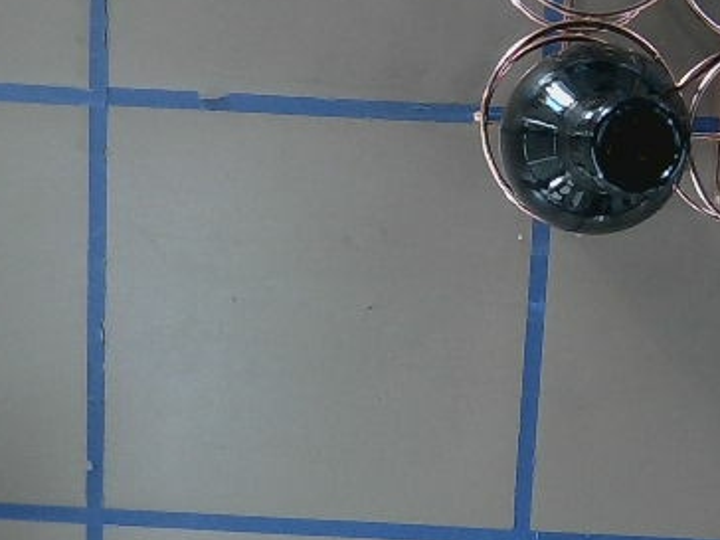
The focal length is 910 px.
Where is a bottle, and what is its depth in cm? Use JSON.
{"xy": [594, 129], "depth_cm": 24.4}
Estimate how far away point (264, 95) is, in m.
0.496
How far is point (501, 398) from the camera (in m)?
0.516
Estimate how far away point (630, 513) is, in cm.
52.4
